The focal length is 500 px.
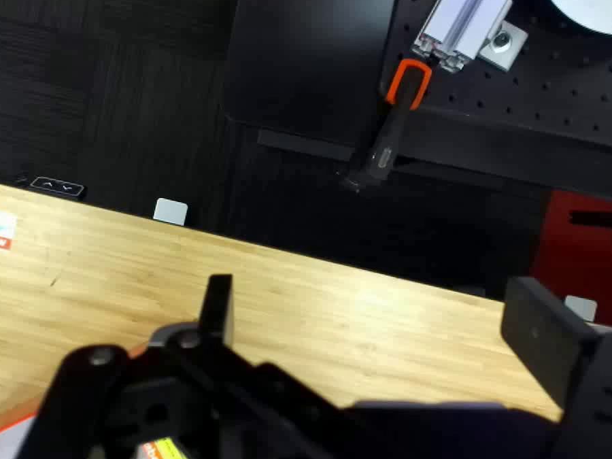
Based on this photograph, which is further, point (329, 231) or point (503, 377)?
point (329, 231)

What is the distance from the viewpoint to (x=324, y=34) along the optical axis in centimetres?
45.9

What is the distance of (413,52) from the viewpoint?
446 mm

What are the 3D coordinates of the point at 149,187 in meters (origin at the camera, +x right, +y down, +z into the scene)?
(-0.399, -0.107, 1.248)

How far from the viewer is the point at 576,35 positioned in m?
0.453

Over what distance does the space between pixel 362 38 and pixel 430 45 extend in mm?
62

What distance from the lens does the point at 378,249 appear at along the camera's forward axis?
126.8 cm

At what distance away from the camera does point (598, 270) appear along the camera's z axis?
126.0 cm

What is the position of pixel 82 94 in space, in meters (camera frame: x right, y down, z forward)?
(-0.566, -0.343, 1.238)

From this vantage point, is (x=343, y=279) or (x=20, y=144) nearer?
(x=343, y=279)

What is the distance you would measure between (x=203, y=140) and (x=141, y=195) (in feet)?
0.693

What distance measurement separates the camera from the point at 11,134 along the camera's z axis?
1.239 meters

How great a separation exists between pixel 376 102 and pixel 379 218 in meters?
0.829

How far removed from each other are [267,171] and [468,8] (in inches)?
33.83

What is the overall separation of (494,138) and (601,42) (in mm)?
122

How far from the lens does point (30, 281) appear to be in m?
0.501

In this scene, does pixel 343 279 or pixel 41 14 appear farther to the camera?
pixel 41 14

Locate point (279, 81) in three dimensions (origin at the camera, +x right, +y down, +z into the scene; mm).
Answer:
(-24, -136, 460)

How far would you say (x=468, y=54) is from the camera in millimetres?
417

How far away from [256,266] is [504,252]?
0.943m

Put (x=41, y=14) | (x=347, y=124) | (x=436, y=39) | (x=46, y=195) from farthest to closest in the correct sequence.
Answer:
(x=41, y=14) → (x=46, y=195) → (x=347, y=124) → (x=436, y=39)

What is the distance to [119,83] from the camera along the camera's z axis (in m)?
1.238

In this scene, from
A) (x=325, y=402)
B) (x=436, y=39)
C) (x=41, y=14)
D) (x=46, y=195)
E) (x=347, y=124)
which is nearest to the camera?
(x=325, y=402)
